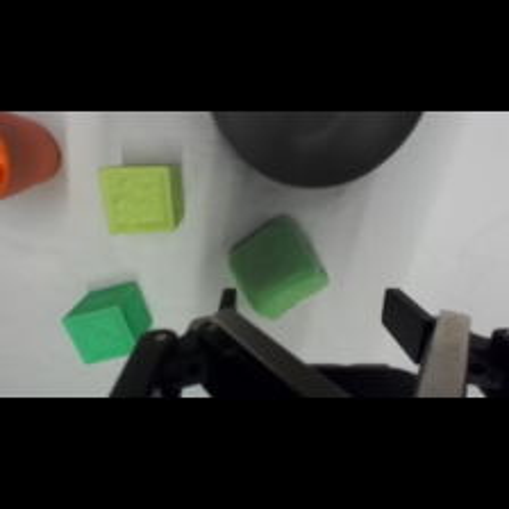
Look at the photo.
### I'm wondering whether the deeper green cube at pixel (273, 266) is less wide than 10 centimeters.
yes

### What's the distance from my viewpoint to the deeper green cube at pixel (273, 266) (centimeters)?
~26.5 centimeters

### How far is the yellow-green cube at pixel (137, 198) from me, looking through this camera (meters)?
~0.227 meters

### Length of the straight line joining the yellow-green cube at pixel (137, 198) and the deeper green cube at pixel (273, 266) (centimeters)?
~13.4 centimeters

